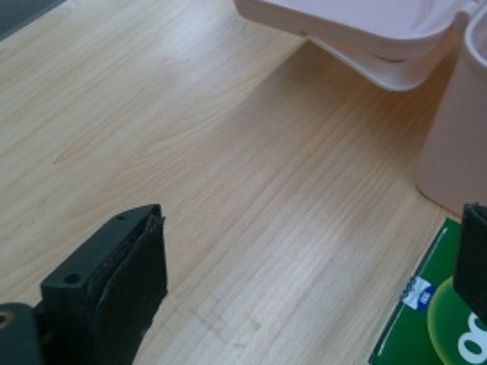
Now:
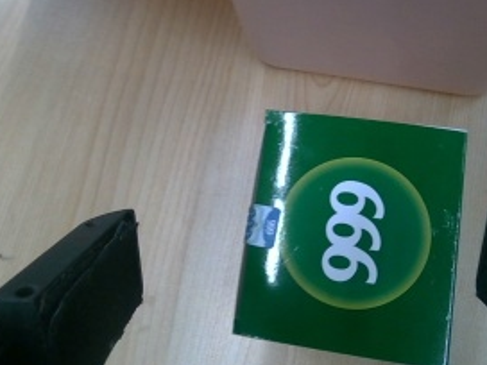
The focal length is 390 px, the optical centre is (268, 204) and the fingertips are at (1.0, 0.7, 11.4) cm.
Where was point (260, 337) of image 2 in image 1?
out of view
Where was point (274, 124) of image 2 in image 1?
[448, 227]
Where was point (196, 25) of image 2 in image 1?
[375, 144]
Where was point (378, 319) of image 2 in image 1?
out of view
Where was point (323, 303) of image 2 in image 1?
out of view
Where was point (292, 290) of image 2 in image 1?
[427, 350]
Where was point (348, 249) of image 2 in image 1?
[482, 341]
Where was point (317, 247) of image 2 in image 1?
[458, 328]
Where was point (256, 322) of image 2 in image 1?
[390, 363]
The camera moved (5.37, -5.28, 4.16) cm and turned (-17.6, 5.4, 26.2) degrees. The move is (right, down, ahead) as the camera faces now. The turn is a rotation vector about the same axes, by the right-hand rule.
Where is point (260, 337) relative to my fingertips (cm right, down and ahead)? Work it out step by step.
In image 1: out of view, so can't triangulate
Depth ≈ 13.9 cm
Right of the camera = (x − centre x) × depth / focal length = (260 − 268) × 13.9 / 390 = -0.3 cm
Down from the camera = (y − centre y) × depth / focal length = (337 − 204) × 13.9 / 390 = 4.7 cm
Offset = (right, down, depth) − fingertips = (-0.3, 4.7, 13.9) − (1.0, 0.7, 11.4) = (-1.3, 4.0, 2.5) cm
If I closed now, would that point be between the fingertips? no
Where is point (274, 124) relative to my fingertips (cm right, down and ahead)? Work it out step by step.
In image 1: (448, 227)
Lens distortion: small
Corrected for the turn = (448, 227) rotated by (17.6, -5.4, -26.2) degrees = (379, 34)
Disparity in x = 379 − 274 = 105 px
Pixels from centre = 379 − 268 = 111 px
Depth = (focal length × move right − pixels from centre × move ahead) / disparity = (390 × 5.37 − 111 × 4.16) / 105 = (2094.3 − 461.76) / 105 = 1632.54 / 105 = 15.5 cm
Right of the camera = (x − centre x) × depth / focal length = (274 − 268) × 15.5 / 390 = 0.2 cm
Down from the camera = (y − centre y) × depth / focal length = (124 − 204) × 15.5 / 390 = -3.2 cm
Offset = (right, down, depth) − fingertips = (0.2, -3.2, 15.5) − (1.0, 0.7, 11.4) = (-0.8, -3.9, 4.1) cm
If I closed now, would that point be between the fingertips? no
